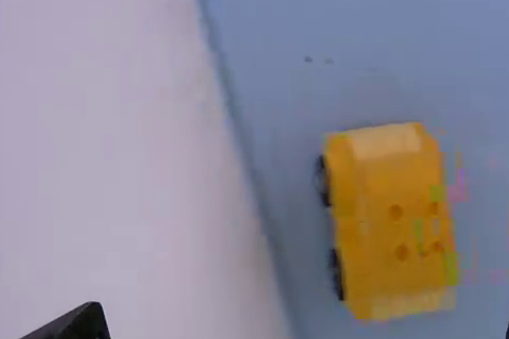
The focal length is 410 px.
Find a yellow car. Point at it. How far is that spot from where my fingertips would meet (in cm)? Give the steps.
Where the fingertips would meet: at (309, 323), depth: about 9.5 cm
Yellow car: at (380, 174), depth: about 18.9 cm
Forward = object depth - fingertip depth = 18.9 - 9.5 = 9.4 cm
Right of the fingertips: about 3.4 cm
Down from the fingertips: about -3.4 cm
Total distance = sqrt(forward^2 + right^2 + down^2) = sqrt(9.4^2 + 3.4^2 + (-3.4)^2) = 10.6 cm
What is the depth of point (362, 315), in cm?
19.9
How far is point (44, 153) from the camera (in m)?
0.226
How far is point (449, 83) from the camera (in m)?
0.238
